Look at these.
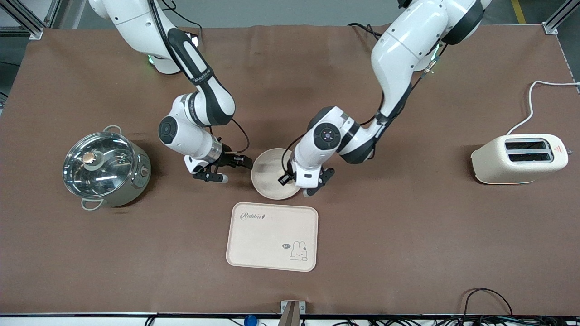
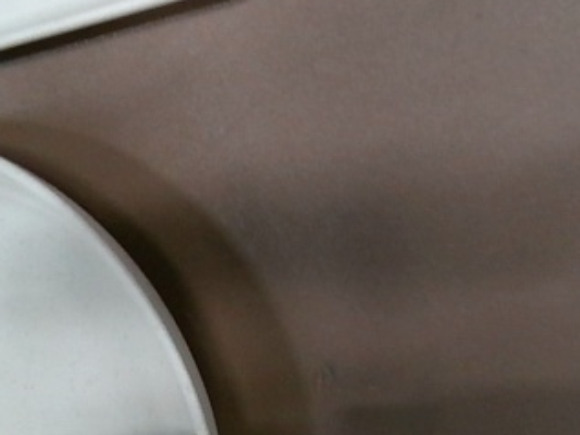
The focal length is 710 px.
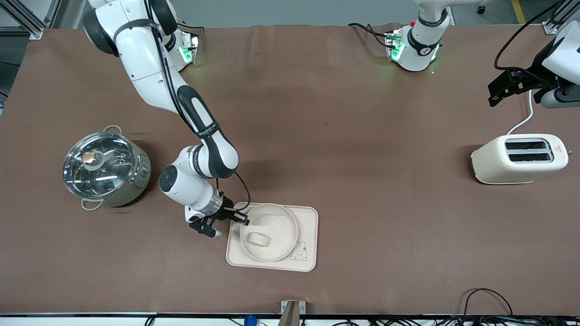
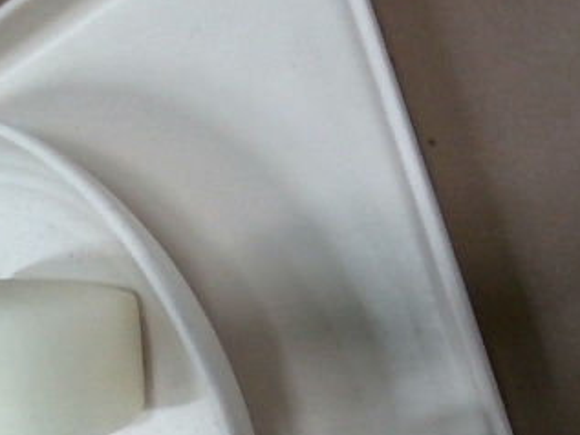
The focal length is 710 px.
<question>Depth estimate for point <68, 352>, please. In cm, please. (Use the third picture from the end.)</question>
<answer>Approx. 22.4 cm.</answer>
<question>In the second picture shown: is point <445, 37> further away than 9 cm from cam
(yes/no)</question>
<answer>Yes.</answer>
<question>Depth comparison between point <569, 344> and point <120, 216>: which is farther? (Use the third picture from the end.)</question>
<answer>Point <120, 216>.</answer>
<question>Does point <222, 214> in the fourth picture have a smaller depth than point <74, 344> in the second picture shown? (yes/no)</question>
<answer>Yes.</answer>
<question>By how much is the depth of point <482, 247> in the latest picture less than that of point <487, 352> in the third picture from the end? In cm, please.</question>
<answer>3.0 cm.</answer>
